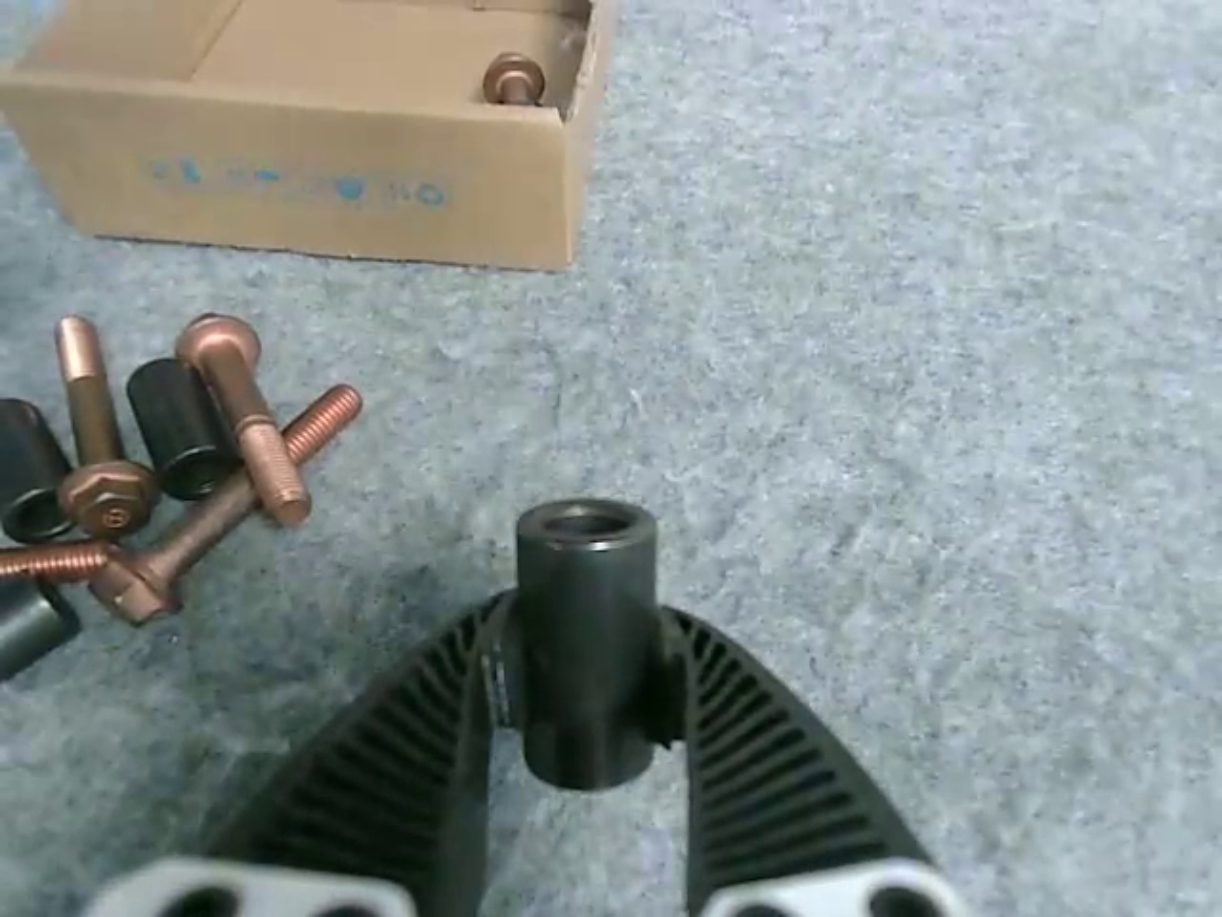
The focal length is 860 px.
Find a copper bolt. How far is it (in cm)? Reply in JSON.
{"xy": [516, 81], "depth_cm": 28.6}
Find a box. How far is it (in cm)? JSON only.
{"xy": [298, 125], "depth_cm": 22.0}
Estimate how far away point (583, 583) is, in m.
0.113
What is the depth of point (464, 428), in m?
0.222
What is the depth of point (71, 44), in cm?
24.3
